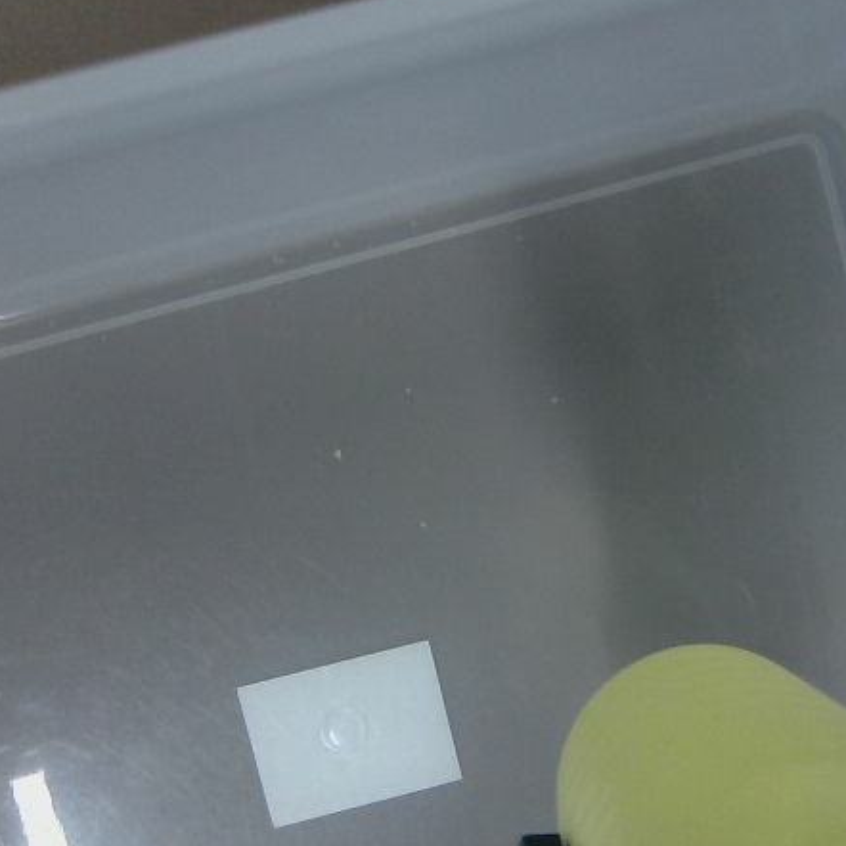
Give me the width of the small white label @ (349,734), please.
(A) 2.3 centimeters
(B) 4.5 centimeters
(B) 4.5 centimeters
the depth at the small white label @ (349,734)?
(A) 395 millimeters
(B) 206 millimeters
(B) 206 millimeters
